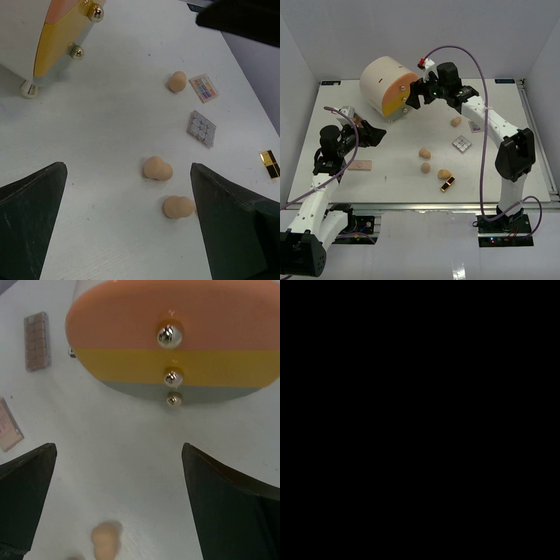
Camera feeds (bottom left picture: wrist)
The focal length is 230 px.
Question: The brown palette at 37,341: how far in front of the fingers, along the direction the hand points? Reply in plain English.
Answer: For the fingertips to be even with the brown palette at 37,341, the arm must advance 34.1 cm.

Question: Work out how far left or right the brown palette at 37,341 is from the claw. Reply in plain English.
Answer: The side offset from the fingertips to the brown palette at 37,341 works out to 18.3 cm to the left.

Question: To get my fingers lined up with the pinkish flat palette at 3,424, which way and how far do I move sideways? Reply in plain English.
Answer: Taken left-right from the claw, the pinkish flat palette at 3,424 is located 23.8 cm to the left.

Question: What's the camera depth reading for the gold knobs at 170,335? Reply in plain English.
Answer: From the viewpoint of this photo, the gold knobs at 170,335 is 17.9 cm away.

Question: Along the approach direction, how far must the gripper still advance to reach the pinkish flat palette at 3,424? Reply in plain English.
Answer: Along the tool axis, the pinkish flat palette at 3,424 sits beyond the tool tip by 19.3 cm.

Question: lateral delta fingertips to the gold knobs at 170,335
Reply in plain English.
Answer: For the fingers to line up with the gold knobs at 170,335, the hand should shift 3.8 cm to the right.

